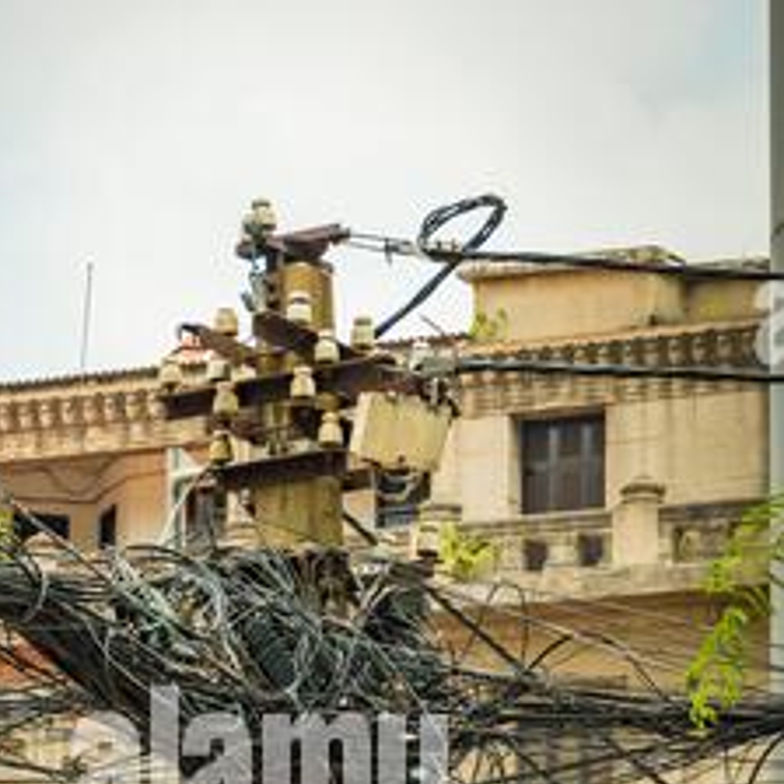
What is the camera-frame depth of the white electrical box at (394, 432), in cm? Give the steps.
Opposite edges: (351, 432), (448, 432)
Actual size across the line of sight ≈ 36.3 cm
Apparent size = 448 - 351 = 97 px
Focal length ≈ 4770 px
Distance from the camera = focal length × actual size / apparent size = 4770 × 36.3 / 97 = 1785.1 cm
